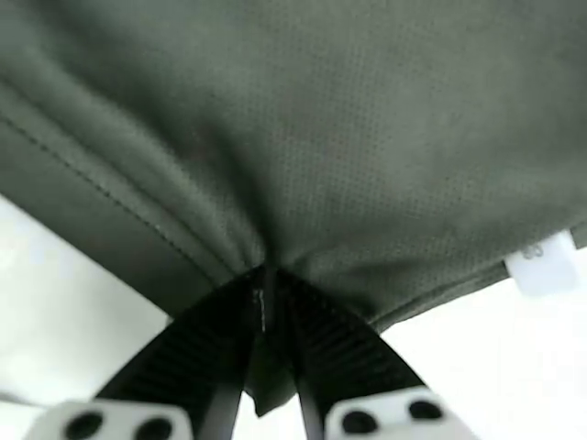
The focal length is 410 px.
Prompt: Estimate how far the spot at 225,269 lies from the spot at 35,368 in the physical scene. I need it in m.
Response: Looks like 0.068 metres.

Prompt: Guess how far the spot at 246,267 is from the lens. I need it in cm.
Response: About 13.1 centimetres.

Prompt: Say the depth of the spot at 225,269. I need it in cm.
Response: Roughly 12.9 centimetres from the viewpoint.

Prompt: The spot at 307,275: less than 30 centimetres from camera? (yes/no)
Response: Yes.

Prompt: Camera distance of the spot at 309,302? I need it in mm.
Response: It's about 112 millimetres away.

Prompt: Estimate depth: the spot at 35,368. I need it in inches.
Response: It's 5.2 inches away.

